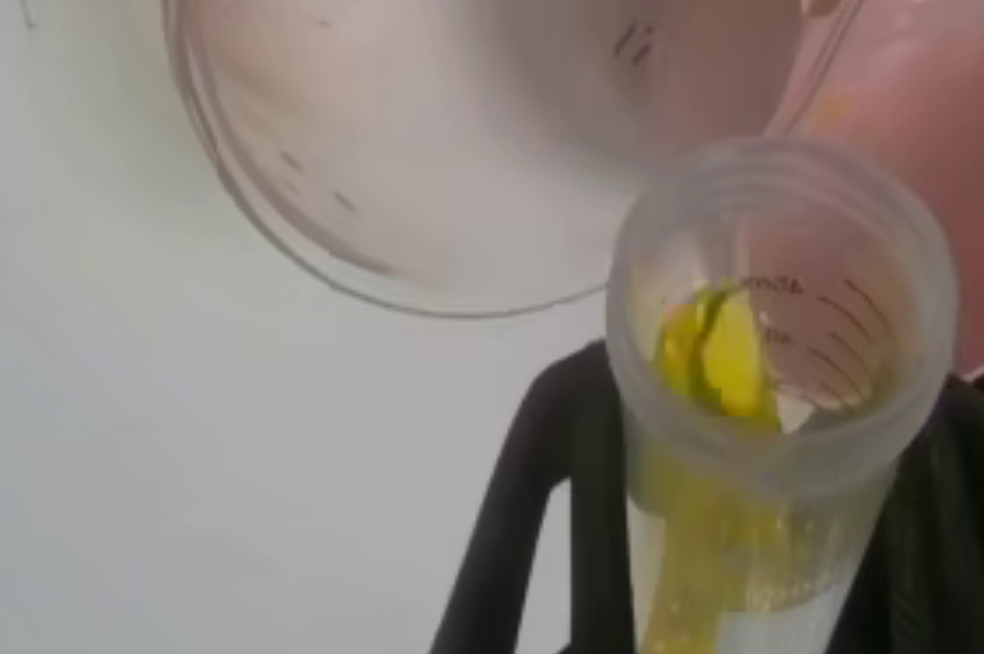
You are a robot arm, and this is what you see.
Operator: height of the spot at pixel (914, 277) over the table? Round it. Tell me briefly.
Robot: Its height is 14 cm.
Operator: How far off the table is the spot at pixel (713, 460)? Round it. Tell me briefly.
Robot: Its height is 15 cm.
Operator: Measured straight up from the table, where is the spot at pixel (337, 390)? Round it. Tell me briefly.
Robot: It's 0 cm up.
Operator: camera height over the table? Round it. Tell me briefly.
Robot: The camera is at 20 cm.
